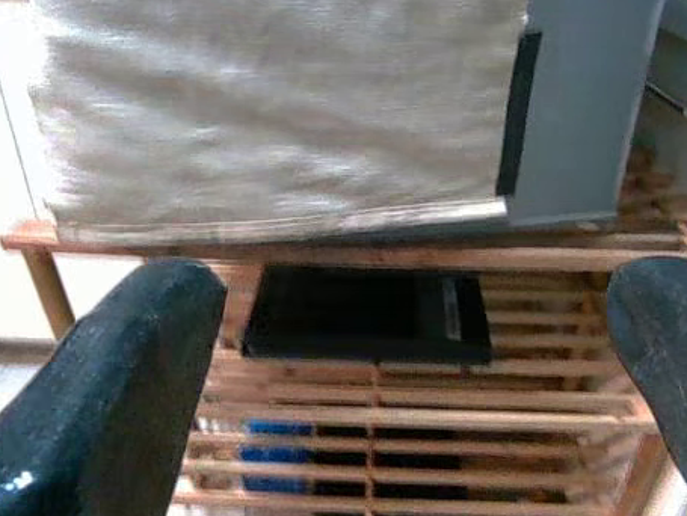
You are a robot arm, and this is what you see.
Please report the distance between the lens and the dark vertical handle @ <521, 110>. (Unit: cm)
about 40.1 cm
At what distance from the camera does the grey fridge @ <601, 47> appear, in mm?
about 387 mm
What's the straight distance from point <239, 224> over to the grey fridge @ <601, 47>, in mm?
about 270 mm
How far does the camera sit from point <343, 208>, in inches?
about 16.8 in
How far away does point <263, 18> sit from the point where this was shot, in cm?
about 35.9 cm
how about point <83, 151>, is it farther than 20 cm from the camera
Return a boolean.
true
